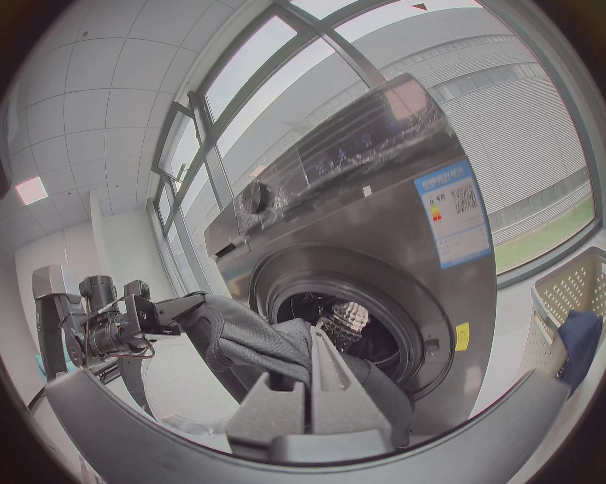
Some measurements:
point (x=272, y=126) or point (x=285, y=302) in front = point (x=285, y=302)
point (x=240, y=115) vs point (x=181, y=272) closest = point (x=240, y=115)
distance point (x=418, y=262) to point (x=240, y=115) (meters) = 1.726
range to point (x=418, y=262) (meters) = 0.172
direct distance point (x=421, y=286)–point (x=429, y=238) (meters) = 0.064
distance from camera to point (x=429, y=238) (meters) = 0.159
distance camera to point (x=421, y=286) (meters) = 0.177
